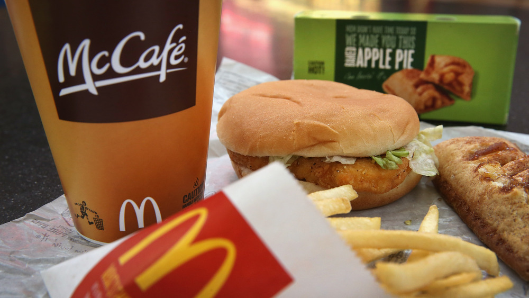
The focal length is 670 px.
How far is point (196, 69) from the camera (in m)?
0.275
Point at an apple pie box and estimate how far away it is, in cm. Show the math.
Pixel: (416, 60)
Opposite edges: (295, 39), (512, 75)
Apparent size = √((512 - 295)² + (75 - 39)²) = 220 px
Actual size ≈ 14.3 cm
Depth = focal length × actual size / apparent size = 670 × 14.3 / 220 = 43.5 cm
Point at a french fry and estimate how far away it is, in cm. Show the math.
Pixel: (421, 244)
Opposite edges: (337, 231), (496, 256)
Apparent size = √((496 - 337)² + (256 - 231)²) = 161 px
Actual size ≈ 6.1 cm
Depth = focal length × actual size / apparent size = 670 × 6.1 / 161 = 25.4 cm
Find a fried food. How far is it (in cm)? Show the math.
Pixel: (337, 172)
Opposite edges: (229, 156), (404, 179)
Apparent size = √((404 - 229)² + (179 - 156)²) = 177 px
Actual size ≈ 8.7 cm
Depth = focal length × actual size / apparent size = 670 × 8.7 / 177 = 32.9 cm
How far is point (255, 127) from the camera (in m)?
0.334
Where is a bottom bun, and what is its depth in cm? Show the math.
Pixel: (362, 196)
Opposite edges: (238, 175), (411, 190)
Apparent size = √((411 - 238)² + (190 - 175)²) = 174 px
Actual size ≈ 8.8 cm
Depth = focal length × actual size / apparent size = 670 × 8.8 / 174 = 33.9 cm
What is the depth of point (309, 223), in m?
0.232
